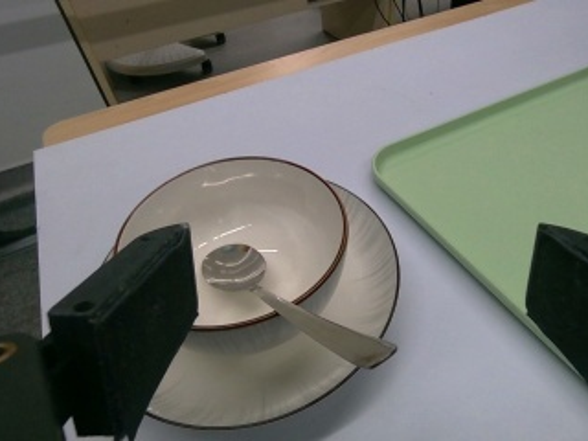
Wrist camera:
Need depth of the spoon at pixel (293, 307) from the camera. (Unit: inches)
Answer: 6.1
